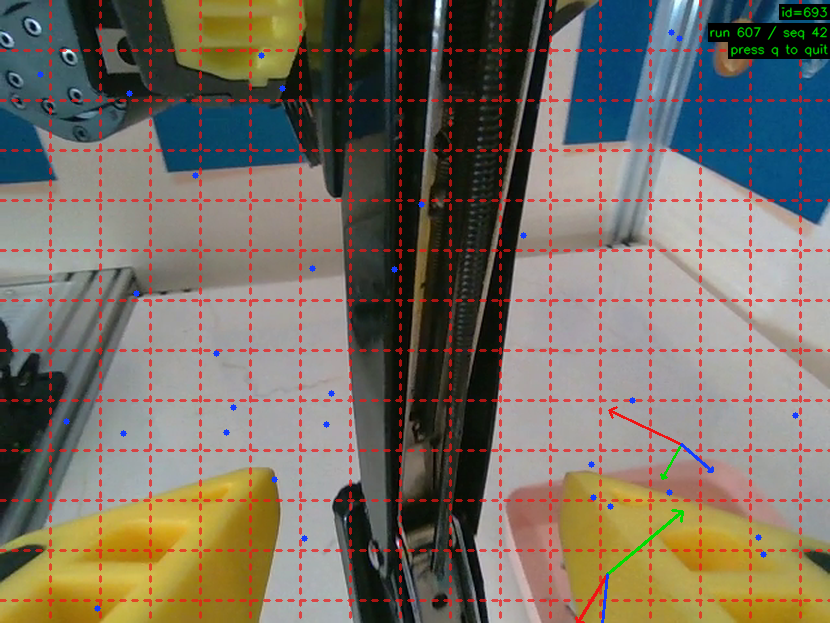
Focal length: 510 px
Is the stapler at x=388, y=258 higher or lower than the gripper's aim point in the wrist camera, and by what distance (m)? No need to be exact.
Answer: 0.05 up
